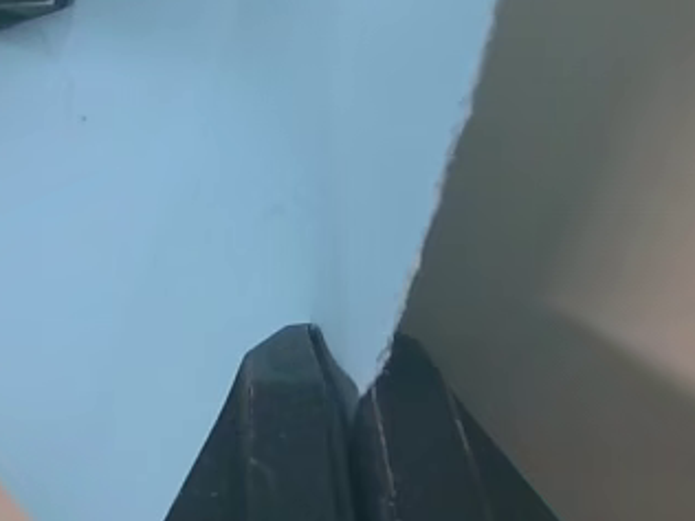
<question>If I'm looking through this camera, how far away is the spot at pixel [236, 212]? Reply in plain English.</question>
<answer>Estimated at 4.2 inches.</answer>
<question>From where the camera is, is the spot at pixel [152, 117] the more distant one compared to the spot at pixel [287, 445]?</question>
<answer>yes</answer>
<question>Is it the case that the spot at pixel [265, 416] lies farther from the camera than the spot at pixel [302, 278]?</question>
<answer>no</answer>
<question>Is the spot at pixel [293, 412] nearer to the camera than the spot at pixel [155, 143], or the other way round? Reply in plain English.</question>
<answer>Closer: the spot at pixel [293, 412]</answer>
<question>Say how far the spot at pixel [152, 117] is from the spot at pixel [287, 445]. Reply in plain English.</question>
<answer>Roughly 2.8 inches in a straight line.</answer>
